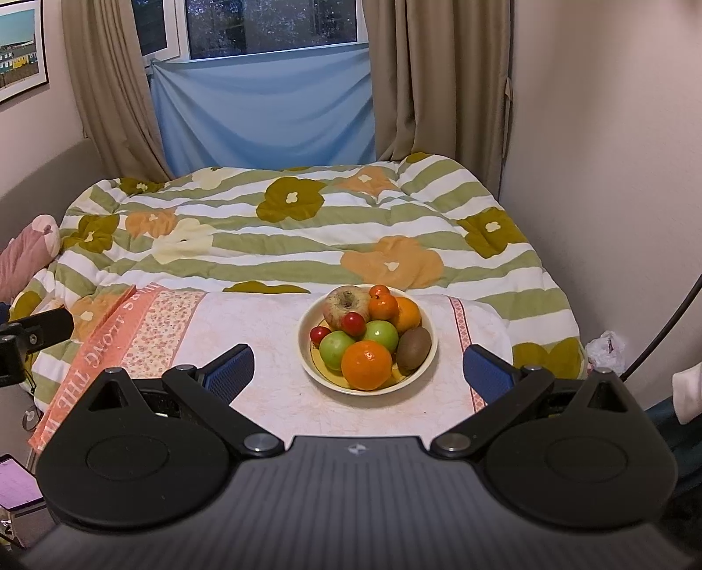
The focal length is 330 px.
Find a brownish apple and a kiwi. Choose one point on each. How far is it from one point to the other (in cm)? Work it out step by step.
Brownish apple: at (345, 303), depth: about 45.8 cm
Kiwi: at (413, 347), depth: about 41.7 cm
Difference in the image plane: about 10.6 cm
Depth difference = 45.8 - 41.7 = 4.1 cm
Total distance = sqrt(difference in the image plane^2 + depth difference^2) = sqrt(10.6^2 + 4.1^2) = 11.4 cm
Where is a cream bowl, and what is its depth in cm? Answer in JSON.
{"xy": [307, 351], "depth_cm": 45.6}
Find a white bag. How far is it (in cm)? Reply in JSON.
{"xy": [608, 347], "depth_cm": 70.0}
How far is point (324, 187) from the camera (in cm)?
114.0
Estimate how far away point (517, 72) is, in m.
1.11
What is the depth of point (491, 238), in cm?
95.2
